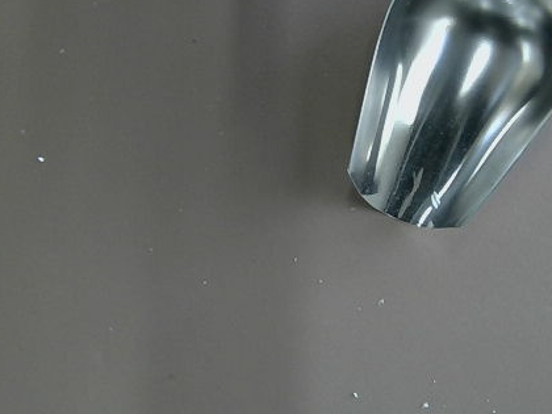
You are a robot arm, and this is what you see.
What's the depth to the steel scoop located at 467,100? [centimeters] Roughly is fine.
31 cm
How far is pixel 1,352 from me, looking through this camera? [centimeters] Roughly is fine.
37 cm
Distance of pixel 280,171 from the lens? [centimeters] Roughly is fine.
35 cm
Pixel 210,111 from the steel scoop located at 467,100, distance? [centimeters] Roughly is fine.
14 cm
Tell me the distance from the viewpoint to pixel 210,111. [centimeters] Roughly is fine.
35 cm
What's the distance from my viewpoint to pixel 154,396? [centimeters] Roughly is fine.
36 cm
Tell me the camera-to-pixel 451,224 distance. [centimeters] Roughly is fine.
31 cm
